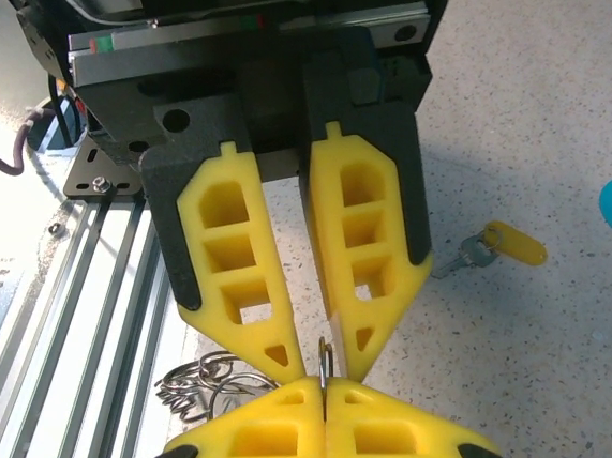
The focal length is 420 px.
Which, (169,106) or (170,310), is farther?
(170,310)

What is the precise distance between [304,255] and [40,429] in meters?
0.205

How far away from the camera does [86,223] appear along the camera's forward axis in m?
0.347

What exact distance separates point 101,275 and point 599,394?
35.3 cm

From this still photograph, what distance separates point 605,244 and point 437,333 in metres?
0.152

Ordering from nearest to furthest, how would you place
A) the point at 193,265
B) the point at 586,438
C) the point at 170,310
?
1. the point at 193,265
2. the point at 586,438
3. the point at 170,310

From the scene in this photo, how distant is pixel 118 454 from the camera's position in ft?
0.831

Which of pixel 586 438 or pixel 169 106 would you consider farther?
pixel 586 438

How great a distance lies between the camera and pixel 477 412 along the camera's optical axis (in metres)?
0.250

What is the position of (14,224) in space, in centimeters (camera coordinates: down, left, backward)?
(-0.4, 24.0, -35.1)

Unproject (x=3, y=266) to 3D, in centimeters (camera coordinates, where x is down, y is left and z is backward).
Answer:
(3.0, 23.4, -32.9)

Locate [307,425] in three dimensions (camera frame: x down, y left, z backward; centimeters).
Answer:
(3.3, 0.0, -6.8)

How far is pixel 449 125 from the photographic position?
0.385 meters

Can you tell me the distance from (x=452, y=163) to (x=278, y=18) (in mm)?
286

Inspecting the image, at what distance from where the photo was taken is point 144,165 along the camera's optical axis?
0.098 metres

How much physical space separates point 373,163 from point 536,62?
423 mm

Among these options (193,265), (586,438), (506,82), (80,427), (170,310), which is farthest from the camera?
(506,82)

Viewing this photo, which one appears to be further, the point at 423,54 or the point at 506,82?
the point at 506,82

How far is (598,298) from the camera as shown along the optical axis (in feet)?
0.936

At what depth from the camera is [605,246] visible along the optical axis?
0.307m

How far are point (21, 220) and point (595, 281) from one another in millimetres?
450

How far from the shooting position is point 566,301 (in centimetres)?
28.5

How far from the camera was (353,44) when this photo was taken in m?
0.106
